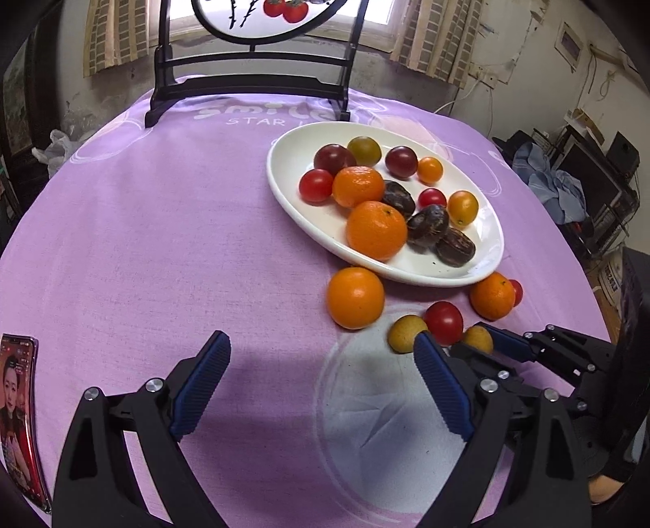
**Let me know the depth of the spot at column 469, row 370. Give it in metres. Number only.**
0.077

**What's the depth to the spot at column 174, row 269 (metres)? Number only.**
0.163

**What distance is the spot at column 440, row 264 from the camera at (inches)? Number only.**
8.0

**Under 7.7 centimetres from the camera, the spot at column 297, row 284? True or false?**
False.

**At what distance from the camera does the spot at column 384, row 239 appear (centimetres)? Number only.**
16.8

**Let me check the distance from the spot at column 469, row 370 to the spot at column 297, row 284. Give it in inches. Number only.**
5.0

